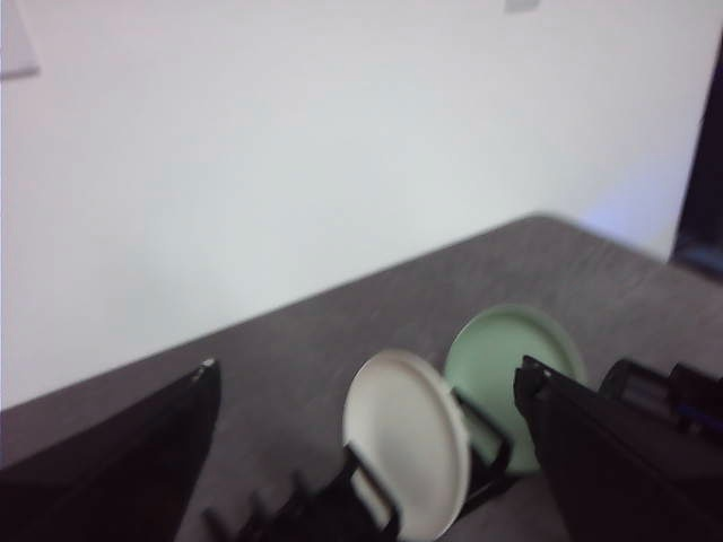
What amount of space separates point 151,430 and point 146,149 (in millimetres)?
724

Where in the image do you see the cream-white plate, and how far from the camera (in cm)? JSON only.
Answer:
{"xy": [407, 446], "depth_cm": 57.8}

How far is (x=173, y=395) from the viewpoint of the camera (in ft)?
0.354

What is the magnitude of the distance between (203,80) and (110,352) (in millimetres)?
460

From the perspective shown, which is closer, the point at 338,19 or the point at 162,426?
the point at 162,426

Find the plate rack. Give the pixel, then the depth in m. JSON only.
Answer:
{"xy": [329, 514], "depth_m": 0.597}

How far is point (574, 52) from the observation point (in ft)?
3.528

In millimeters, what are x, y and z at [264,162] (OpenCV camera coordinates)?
(-171, -179, 834)

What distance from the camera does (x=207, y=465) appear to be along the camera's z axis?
0.684 meters

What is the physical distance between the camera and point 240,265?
0.899 metres

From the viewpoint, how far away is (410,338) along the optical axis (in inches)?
34.09

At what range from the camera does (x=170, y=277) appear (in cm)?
84.0

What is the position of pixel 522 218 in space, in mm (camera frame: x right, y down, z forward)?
(359, -126, 1210)

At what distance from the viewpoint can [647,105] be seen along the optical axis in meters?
1.298

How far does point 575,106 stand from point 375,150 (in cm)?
52.0

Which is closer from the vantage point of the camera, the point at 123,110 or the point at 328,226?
the point at 123,110

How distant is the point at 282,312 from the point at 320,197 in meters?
0.230

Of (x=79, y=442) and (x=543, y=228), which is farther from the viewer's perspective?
(x=543, y=228)

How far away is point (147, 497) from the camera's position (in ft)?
0.313

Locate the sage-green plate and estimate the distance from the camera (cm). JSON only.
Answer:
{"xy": [503, 361], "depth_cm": 65.6}
